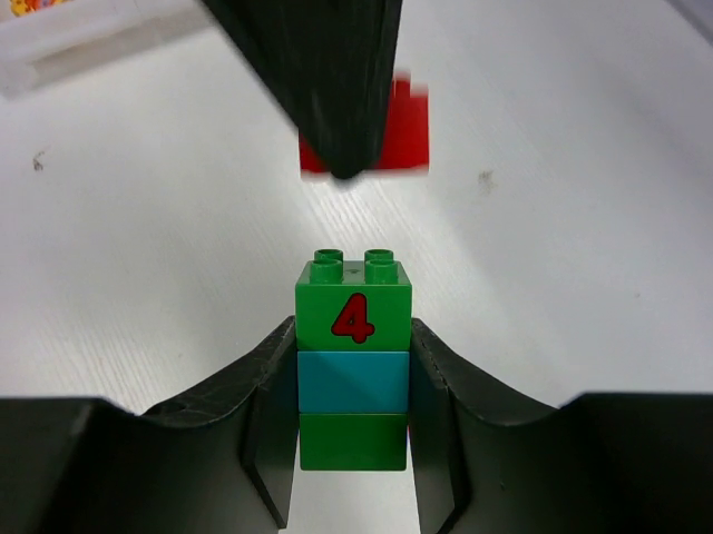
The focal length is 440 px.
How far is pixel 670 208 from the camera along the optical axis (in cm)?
34.3

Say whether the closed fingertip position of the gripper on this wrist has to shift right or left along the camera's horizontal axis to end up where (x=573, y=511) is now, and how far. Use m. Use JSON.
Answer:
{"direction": "right", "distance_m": 0.019}

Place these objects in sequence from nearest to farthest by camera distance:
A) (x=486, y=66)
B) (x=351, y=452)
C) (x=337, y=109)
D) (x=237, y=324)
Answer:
(x=337, y=109)
(x=351, y=452)
(x=237, y=324)
(x=486, y=66)

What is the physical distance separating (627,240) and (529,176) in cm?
8.9

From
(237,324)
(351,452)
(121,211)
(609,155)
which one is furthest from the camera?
(609,155)

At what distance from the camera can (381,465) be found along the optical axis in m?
0.129

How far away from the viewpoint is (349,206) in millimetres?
339

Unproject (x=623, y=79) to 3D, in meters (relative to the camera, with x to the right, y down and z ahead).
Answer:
(0.236, -0.162, 0.377)

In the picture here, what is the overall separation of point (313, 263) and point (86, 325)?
10.19 inches

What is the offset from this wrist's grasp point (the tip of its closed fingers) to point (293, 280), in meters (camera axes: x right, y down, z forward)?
(-0.043, -0.009, 0.172)

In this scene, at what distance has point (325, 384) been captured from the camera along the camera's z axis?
124mm

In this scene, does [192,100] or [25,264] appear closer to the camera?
[25,264]

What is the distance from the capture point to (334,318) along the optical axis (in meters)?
0.120

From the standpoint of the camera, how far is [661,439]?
3.1 cm

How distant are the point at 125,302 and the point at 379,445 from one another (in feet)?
0.839

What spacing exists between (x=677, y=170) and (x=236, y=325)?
14.54 inches

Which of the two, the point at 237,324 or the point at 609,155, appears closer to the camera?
the point at 237,324

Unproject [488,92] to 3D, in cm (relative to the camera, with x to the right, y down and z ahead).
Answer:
(11.6, -14.7, 37.1)

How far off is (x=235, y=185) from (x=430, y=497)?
29.5 centimetres

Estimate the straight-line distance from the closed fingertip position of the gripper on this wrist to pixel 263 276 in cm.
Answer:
18.6

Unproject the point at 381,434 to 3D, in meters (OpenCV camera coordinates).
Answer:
(0.008, 0.049, 0.126)

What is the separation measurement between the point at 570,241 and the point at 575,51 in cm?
18.2

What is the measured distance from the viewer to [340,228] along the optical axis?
334mm

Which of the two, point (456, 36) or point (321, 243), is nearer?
point (321, 243)

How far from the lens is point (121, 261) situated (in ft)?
1.061

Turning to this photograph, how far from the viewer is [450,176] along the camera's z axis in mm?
348

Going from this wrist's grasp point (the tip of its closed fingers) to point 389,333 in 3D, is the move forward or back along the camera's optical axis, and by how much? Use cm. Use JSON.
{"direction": "back", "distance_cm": 2.8}
